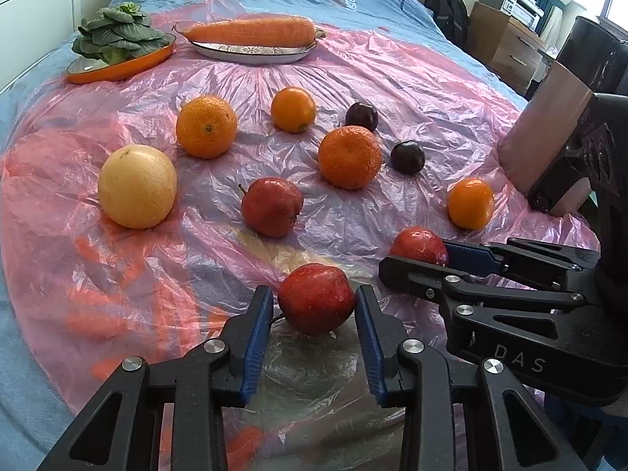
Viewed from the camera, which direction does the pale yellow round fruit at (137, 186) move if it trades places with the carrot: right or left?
Right.
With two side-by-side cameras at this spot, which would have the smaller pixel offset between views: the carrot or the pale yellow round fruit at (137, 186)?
The carrot.
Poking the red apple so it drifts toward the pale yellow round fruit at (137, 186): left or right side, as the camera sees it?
Right.
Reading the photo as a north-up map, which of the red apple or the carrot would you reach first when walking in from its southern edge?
The red apple.
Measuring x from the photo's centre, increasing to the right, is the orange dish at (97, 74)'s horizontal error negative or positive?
Negative.
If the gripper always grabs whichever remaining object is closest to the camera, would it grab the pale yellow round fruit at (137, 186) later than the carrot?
No.
